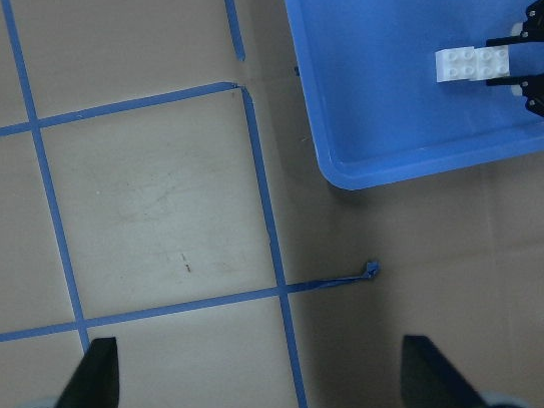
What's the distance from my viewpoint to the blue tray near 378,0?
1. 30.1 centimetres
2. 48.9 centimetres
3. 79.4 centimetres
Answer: 2
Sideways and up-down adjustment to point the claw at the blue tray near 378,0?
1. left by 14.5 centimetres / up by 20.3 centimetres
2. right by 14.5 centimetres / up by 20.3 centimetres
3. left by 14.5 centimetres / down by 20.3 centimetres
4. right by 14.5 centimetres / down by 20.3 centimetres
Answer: 2
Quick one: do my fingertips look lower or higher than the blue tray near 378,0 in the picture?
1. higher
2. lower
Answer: 2
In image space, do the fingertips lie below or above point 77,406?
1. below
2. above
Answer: 2
